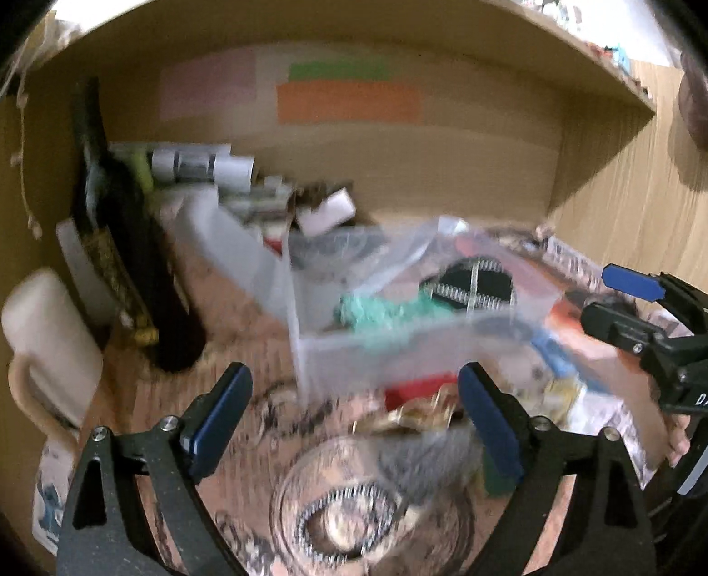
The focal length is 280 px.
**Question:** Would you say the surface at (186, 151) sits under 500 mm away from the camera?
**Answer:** Yes

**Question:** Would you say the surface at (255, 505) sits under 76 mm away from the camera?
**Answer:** No

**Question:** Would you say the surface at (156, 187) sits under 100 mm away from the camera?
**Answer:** No

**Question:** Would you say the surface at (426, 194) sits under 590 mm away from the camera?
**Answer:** Yes

